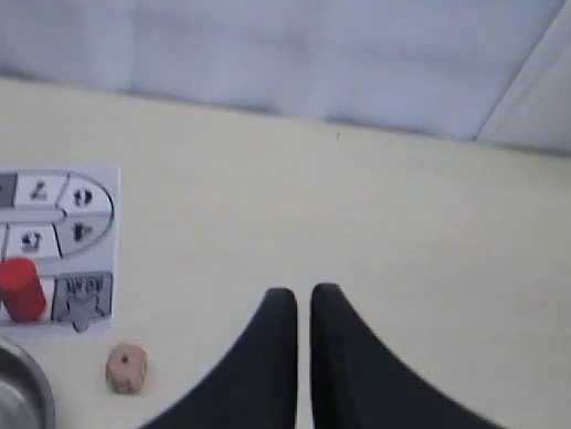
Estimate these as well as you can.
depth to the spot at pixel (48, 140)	26 inches
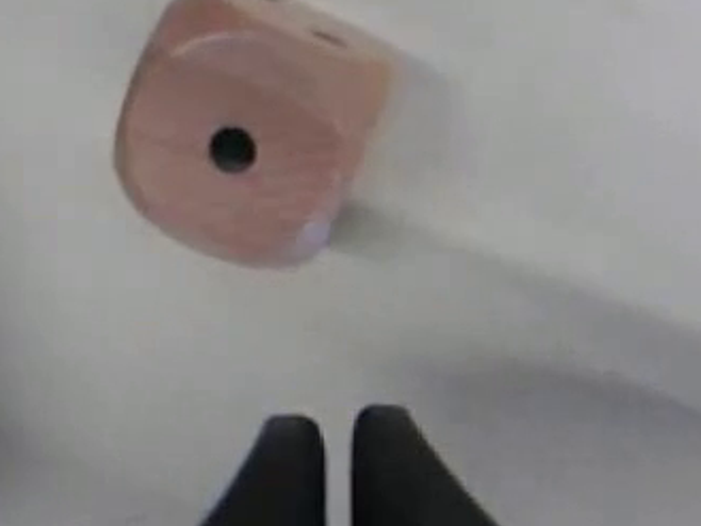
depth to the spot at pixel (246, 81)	5 inches
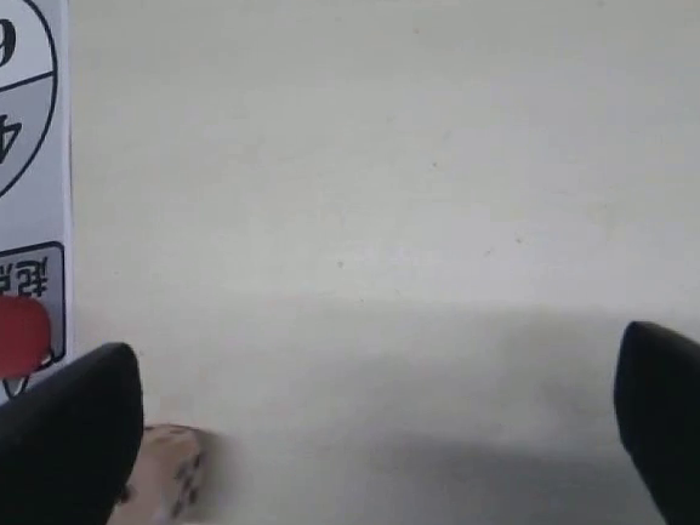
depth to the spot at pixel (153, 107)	10 inches
